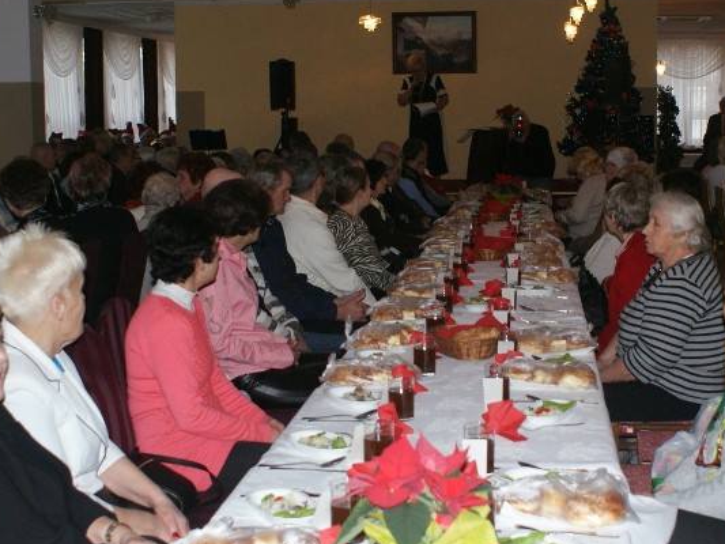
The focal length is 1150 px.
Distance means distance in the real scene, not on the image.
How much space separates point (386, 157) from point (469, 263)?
9.77 feet

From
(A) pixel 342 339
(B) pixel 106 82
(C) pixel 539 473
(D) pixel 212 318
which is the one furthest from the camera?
(B) pixel 106 82

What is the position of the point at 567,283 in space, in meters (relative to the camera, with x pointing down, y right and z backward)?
(0.05, 0.95, -5.26)

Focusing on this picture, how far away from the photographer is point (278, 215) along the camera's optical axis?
5746 mm

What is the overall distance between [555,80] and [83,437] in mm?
13090

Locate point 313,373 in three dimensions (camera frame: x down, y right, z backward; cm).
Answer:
(39, -19, -440)

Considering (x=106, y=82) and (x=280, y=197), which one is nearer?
(x=280, y=197)

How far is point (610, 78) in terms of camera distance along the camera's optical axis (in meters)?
12.3

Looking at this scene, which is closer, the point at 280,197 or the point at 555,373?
the point at 555,373

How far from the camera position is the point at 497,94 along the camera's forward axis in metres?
15.3

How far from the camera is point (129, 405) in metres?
3.34

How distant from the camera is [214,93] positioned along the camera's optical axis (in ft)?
52.7

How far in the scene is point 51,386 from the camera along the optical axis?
8.93ft

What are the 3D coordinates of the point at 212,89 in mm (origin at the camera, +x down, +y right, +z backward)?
(-2549, -2078, -16075)

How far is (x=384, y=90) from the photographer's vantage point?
1561 centimetres

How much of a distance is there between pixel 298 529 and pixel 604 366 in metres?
2.49

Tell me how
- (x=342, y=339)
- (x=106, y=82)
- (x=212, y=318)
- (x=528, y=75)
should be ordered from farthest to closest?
1. (x=106, y=82)
2. (x=528, y=75)
3. (x=342, y=339)
4. (x=212, y=318)

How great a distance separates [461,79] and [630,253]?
1086 cm

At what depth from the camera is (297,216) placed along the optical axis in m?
5.72

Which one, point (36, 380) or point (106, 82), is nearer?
point (36, 380)

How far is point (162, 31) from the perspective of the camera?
22.9 metres

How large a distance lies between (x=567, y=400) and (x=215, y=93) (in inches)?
530

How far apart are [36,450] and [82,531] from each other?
0.22m
